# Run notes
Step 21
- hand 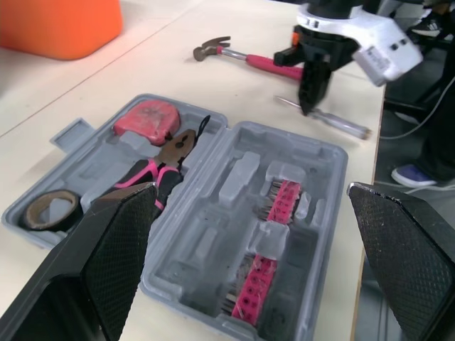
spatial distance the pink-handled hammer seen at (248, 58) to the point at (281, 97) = 3.7 inches
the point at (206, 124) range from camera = 11.7 inches
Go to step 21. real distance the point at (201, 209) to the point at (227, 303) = 3.1 inches
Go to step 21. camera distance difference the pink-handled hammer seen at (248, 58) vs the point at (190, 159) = 5.6 inches
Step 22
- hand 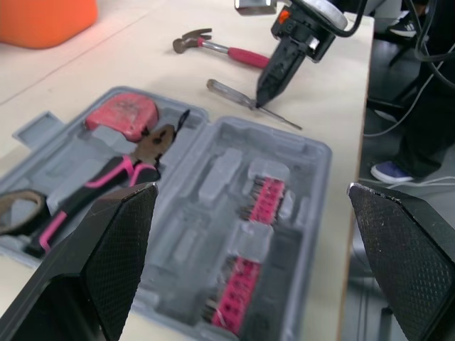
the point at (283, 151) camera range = 11.0 inches
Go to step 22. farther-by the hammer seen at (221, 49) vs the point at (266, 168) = 6.2 inches
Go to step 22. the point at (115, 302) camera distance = 2.7 inches
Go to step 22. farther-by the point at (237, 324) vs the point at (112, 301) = 4.1 inches
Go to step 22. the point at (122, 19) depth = 18.9 inches
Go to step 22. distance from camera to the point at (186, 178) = 9.4 inches
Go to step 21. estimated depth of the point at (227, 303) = 7.6 inches
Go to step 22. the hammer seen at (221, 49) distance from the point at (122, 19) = 8.0 inches
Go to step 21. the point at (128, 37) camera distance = 19.1 inches
